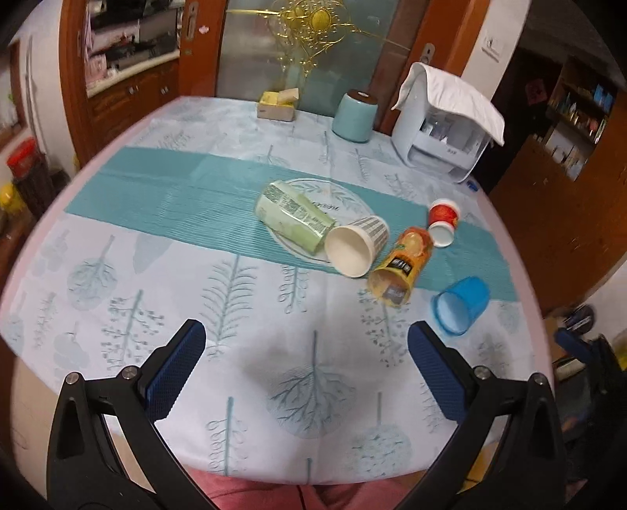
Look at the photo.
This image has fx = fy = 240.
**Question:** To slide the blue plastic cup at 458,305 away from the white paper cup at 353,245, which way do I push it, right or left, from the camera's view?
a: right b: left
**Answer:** a

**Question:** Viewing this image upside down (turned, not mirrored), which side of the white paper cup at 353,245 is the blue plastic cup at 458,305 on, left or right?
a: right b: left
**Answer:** b

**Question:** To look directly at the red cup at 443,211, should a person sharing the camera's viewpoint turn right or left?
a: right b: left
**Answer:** a

